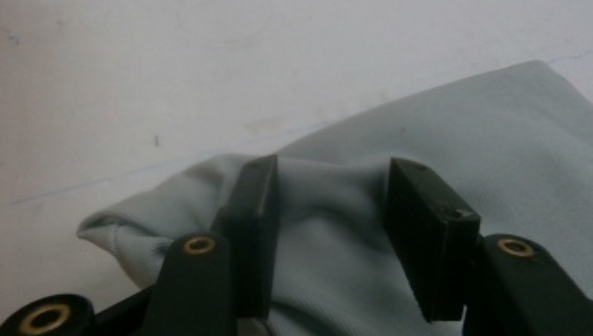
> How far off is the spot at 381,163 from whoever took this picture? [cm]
12.3
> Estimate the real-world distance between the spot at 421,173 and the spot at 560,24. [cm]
18.1
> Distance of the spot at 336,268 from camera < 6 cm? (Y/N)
N.
